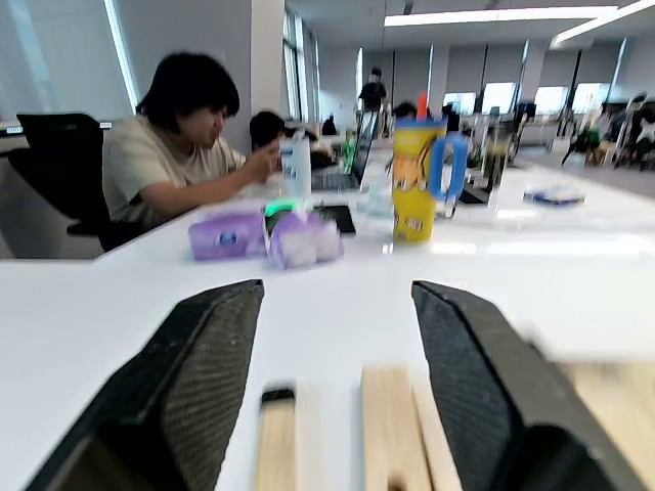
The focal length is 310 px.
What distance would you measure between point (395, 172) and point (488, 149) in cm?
50.3

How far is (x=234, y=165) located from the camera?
1220 millimetres

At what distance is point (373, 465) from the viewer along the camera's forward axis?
0.181 meters

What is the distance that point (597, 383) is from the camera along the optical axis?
226 millimetres

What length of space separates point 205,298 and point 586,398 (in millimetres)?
263

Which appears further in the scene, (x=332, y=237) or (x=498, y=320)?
(x=332, y=237)

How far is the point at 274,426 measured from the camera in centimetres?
21.2

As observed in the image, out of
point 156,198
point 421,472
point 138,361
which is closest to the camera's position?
point 138,361

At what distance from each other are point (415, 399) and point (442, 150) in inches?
15.00

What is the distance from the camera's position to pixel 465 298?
0.075 m

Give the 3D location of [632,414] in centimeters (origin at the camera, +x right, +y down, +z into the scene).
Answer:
(19.7, 9.8, 20.0)

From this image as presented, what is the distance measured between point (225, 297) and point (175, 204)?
0.892 meters

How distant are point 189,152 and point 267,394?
1.015 meters

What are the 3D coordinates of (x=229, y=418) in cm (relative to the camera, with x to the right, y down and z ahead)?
(-2.5, 3.7, 7.5)

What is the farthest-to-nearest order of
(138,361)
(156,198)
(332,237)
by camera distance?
(156,198), (332,237), (138,361)

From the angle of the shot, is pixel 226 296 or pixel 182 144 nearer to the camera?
pixel 226 296

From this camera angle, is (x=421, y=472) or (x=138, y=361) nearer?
(x=138, y=361)

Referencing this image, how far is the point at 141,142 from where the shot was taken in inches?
34.85

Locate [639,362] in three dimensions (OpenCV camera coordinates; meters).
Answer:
(0.242, 0.076, 0.242)

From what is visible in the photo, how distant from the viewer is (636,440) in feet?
0.604

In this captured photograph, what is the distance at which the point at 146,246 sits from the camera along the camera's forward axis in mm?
590

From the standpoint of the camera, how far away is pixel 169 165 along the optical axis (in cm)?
95.8

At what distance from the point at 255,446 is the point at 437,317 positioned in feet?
0.613
